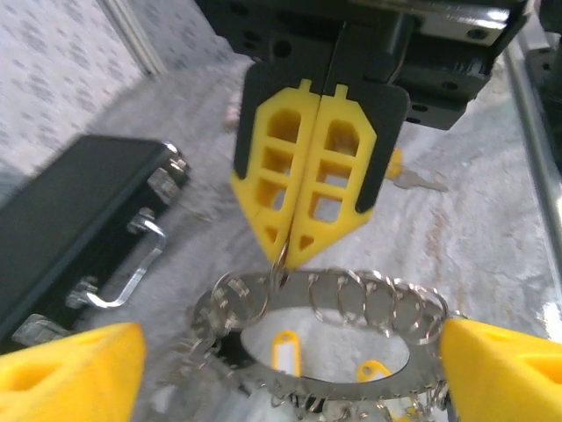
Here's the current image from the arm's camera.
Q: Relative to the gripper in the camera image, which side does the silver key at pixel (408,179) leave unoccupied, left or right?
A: left
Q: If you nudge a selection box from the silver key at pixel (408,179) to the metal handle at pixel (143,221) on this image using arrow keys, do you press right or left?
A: left
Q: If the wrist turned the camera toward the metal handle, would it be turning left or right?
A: left
